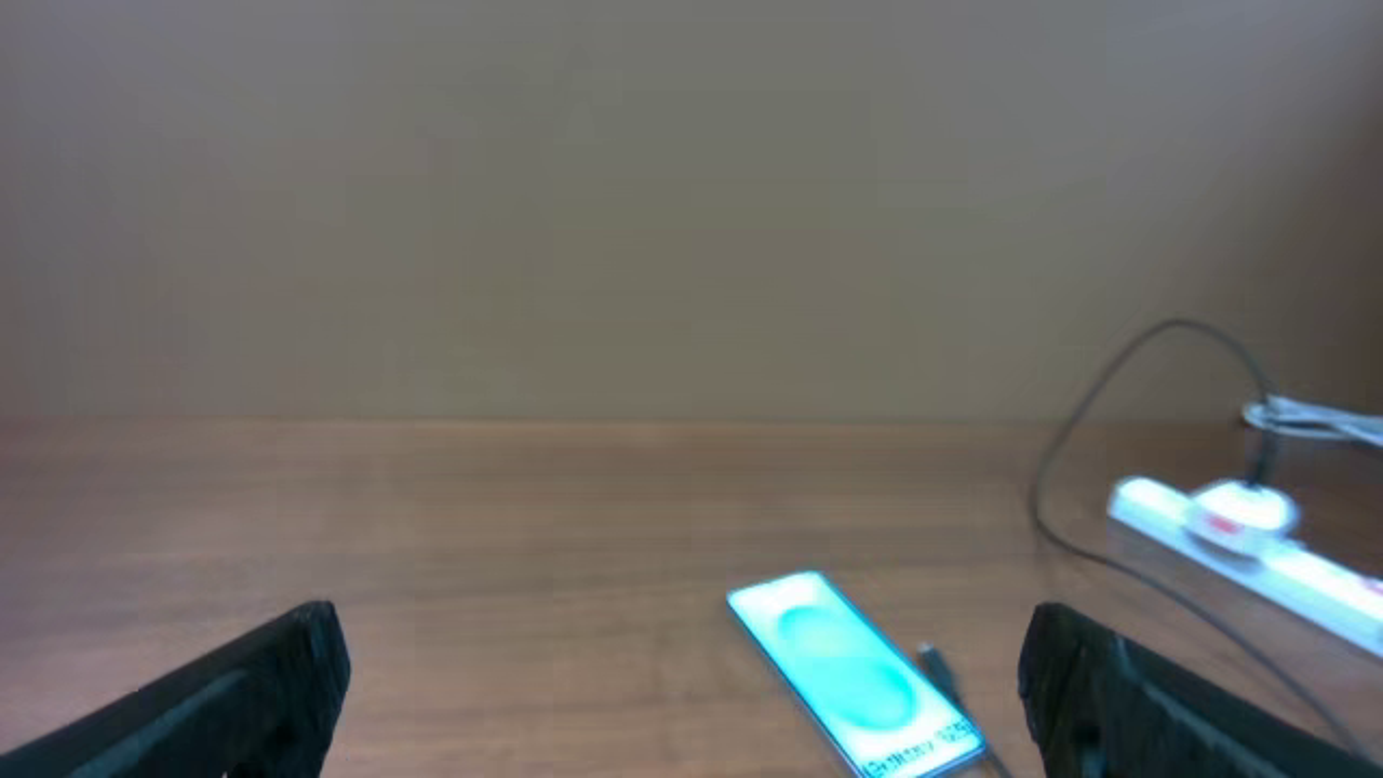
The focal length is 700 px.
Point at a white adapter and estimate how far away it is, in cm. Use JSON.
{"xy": [1226, 526], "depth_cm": 48.4}
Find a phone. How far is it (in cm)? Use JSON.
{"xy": [900, 733], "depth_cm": 33.8}
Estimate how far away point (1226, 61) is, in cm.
62.1
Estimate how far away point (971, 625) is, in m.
0.428
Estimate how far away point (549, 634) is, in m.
0.391
